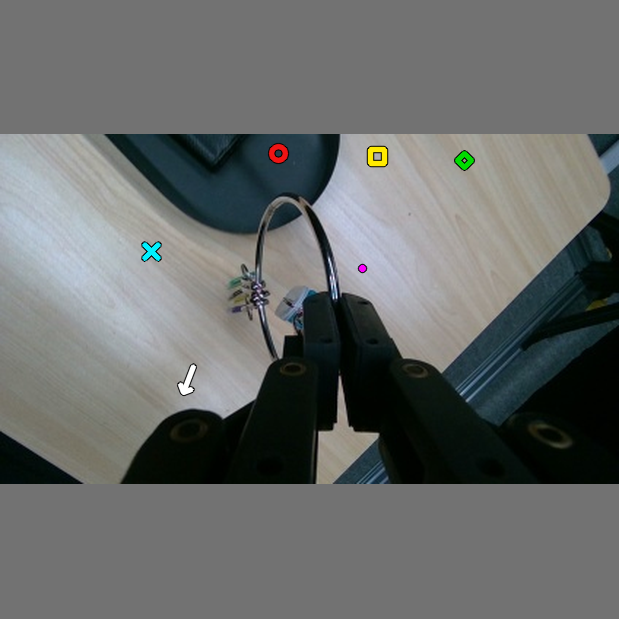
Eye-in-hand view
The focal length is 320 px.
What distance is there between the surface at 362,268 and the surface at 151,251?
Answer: 7.4 in
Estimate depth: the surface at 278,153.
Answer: 10.5 in
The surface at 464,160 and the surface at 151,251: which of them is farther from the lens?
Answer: The surface at 464,160
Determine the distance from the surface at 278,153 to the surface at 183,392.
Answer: 8.9 in
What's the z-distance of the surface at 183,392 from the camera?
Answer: 11.2 in
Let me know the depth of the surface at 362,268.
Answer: 12.1 in
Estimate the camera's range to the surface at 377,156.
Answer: 11.5 in
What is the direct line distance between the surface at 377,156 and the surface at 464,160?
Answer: 3.7 in
